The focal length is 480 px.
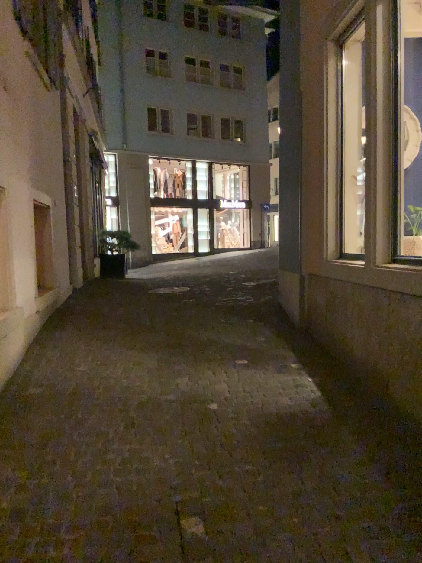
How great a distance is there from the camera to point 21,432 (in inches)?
114

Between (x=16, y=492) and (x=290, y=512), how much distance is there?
1.30 m

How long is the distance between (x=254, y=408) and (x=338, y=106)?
9.33 feet

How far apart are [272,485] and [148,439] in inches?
32.4

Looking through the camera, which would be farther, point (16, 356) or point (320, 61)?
point (320, 61)

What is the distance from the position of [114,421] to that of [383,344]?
1846mm

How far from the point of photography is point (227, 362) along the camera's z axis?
13.9ft

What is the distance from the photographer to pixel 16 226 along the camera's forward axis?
4242 mm

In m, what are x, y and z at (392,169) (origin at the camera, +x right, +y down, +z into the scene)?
(1.29, -0.79, 3.41)

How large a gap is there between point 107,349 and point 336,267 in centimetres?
226

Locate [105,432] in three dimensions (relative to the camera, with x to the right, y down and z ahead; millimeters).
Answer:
(-643, 919, 2931)

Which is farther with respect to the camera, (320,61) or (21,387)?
(320,61)

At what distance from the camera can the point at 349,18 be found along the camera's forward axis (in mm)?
3718

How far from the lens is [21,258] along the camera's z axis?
172 inches

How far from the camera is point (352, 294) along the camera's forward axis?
379cm

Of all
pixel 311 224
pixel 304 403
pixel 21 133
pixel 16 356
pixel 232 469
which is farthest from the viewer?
pixel 311 224

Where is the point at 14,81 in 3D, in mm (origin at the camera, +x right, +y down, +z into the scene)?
(-1720, -1748, 4182)

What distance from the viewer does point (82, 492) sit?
235cm

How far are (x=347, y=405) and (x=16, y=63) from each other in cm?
400

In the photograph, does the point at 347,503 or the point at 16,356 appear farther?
the point at 16,356

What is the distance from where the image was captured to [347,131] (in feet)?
14.3

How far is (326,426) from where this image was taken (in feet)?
9.84

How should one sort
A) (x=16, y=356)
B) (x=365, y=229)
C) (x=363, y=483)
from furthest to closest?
(x=16, y=356) → (x=365, y=229) → (x=363, y=483)
